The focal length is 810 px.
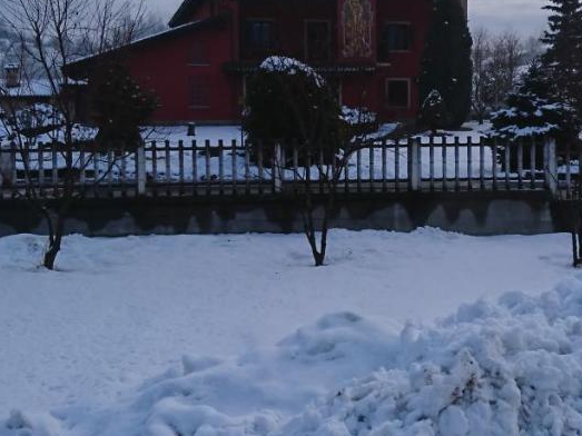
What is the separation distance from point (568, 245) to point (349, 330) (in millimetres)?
6983

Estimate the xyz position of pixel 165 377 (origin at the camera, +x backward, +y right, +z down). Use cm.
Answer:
(-623, -92, 117)

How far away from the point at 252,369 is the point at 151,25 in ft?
77.2

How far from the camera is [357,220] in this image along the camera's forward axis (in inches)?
517

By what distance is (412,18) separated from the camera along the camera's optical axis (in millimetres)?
36944

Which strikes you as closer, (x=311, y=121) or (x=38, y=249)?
(x=38, y=249)

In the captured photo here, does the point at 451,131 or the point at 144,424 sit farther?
the point at 451,131

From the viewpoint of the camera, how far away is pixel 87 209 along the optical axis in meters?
13.0

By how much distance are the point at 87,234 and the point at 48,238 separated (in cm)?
71

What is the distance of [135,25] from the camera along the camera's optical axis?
14125 mm

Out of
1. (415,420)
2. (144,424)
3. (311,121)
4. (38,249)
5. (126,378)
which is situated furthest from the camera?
(311,121)

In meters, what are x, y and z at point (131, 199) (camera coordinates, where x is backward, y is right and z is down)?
(-12.99, -2.47, -0.31)

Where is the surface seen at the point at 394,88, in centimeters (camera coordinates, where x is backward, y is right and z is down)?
(-3722, 485, -607)

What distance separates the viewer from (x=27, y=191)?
41.1ft

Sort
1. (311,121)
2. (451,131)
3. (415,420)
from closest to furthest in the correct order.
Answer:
(415,420) < (311,121) < (451,131)

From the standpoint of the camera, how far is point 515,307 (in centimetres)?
633

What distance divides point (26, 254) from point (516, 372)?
851cm

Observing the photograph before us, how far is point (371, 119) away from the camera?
1670 cm

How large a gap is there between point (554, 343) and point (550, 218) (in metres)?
8.43

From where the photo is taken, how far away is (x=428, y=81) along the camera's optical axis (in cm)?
3413

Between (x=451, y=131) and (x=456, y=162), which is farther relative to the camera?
(x=451, y=131)

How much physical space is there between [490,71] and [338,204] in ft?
122

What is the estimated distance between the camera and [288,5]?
36.5 m
